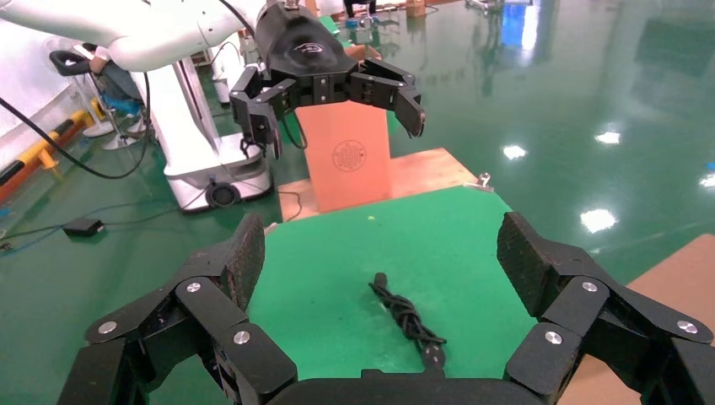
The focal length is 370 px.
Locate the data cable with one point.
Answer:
[407,319]

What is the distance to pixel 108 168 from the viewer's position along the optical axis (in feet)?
8.566

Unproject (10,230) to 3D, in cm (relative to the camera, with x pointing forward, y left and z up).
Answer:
(208.7, 200.1, -13.9)

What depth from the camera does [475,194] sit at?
0.865 m

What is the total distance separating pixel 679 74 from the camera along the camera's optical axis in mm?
2517

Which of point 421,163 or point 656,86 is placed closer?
point 421,163

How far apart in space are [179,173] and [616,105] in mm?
2578

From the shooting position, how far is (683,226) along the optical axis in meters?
1.402

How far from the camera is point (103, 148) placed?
114.27 inches

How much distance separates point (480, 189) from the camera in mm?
879

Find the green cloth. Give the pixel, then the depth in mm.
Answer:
(337,261), 729 mm

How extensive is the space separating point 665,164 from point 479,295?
66.73 inches

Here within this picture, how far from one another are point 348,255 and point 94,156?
2.907 meters

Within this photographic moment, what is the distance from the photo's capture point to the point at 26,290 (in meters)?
1.685

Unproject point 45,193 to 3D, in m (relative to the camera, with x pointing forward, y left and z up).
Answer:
(2.413, 2.082, 0.085)

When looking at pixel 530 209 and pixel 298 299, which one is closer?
pixel 298 299

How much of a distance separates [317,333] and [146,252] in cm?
161.7

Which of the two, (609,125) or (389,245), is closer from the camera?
(389,245)

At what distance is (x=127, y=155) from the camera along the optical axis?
9.087 feet
